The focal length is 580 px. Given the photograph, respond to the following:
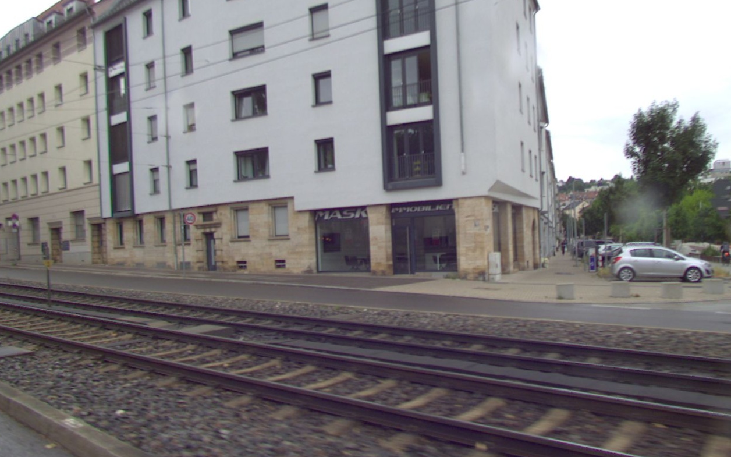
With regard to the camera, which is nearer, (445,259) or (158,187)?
(445,259)

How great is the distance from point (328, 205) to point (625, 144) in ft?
46.8

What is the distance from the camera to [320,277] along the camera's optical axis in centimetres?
2620

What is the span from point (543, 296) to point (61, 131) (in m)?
39.9

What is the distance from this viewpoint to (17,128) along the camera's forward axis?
1935 inches

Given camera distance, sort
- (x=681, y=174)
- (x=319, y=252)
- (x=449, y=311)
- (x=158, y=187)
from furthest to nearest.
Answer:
(x=158, y=187) → (x=319, y=252) → (x=681, y=174) → (x=449, y=311)

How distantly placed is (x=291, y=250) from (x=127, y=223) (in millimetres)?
14757

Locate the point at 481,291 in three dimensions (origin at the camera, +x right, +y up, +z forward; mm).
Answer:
(3897, -2063, 19235)

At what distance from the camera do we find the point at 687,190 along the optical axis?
2598 cm

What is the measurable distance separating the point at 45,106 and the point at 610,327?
1839 inches

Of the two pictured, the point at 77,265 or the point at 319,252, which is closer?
the point at 319,252

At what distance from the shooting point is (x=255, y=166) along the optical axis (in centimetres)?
3334

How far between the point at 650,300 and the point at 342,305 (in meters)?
8.83

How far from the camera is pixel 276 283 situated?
2413 cm

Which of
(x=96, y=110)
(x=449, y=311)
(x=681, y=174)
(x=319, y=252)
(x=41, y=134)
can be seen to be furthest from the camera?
(x=41, y=134)

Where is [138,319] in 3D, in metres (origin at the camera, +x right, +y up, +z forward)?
(-4.71, -1.85, 12.29)

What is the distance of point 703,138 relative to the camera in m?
24.9

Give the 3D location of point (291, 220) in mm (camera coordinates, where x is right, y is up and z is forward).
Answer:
(-3612, 373, 28716)

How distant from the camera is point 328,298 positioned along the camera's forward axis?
17800mm

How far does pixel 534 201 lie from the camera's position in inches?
1387

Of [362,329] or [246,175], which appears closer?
[362,329]

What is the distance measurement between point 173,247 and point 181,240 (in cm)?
61

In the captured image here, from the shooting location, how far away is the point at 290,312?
14.2 metres
